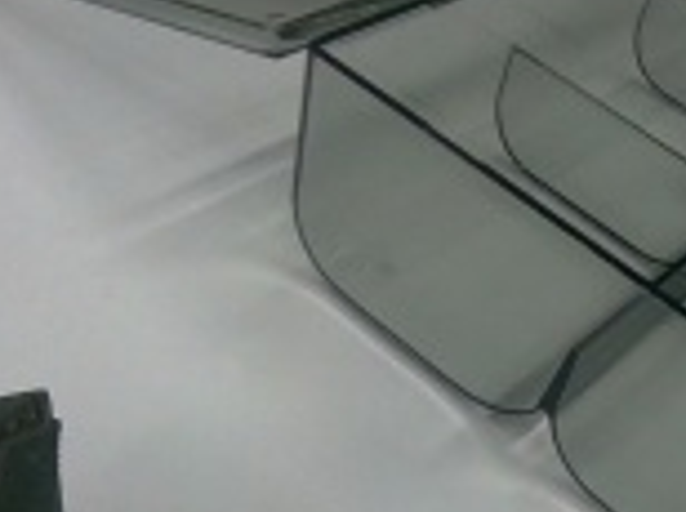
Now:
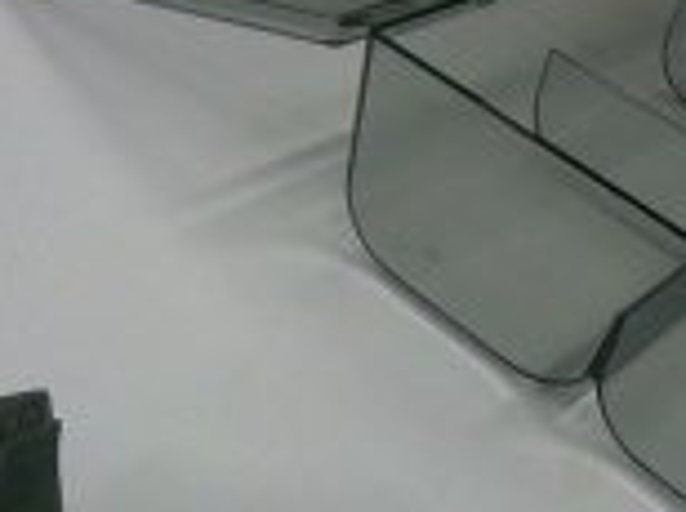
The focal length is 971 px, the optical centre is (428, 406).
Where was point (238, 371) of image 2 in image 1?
[176, 401]
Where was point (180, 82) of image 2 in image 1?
[124, 78]
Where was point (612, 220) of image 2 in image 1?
[561, 251]
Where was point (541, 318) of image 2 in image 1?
[494, 341]
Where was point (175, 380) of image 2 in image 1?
[110, 413]
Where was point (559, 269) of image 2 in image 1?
[508, 296]
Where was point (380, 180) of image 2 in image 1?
[326, 195]
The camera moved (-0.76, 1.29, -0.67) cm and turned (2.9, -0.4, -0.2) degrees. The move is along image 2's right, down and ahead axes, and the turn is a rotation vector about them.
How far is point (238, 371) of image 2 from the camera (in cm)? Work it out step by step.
In image 1: (176, 401)
Lens distortion: small
Corrected for the turn = (176, 401) rotated by (-2.9, 0.4, 0.2) degrees = (183, 449)
Shift in y = 449 - 371 = 78 px
Pixels from centre = 449 - 406 = 43 px
Depth = (focal length * move down - pixels from centre * move ahead) / shift = (971 * 1.29 - 43 * (-0.67)) / 78 = (1252.59 - (-28.81)) / 78 = 1281.4 / 78 = 16.4 cm
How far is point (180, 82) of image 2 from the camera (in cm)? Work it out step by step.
In image 1: (124, 78)
Lens distortion: small
Corrected for the turn = (124, 78) rotated by (-2.9, 0.4, 0.2) degrees = (137, 131)
Shift in y = 131 - 82 = 49 px
Pixels from centre = 131 - 406 = -275 px
Depth = (focal length * move down - pixels from centre * move ahead) / shift = (971 * 1.29 - (-275) * (-0.67)) / 49 = (1252.59 - 184.25) / 49 = 1068.34 / 49 = 21.8 cm
